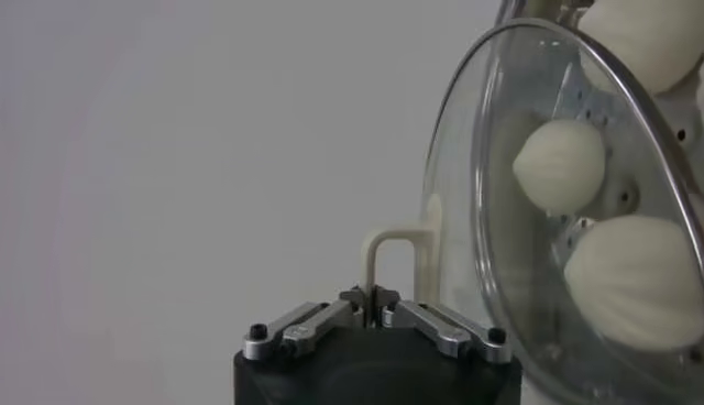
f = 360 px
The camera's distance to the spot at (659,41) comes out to 18.8 centimeters.
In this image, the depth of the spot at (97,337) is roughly 57.4 centimeters.
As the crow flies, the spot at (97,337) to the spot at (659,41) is 75.1 centimeters.
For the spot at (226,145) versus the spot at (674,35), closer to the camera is the spot at (674,35).
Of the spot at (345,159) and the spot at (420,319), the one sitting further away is the spot at (345,159).
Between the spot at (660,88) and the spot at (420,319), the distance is 18.8 centimeters.
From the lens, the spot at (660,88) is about 20.3 centimeters away.
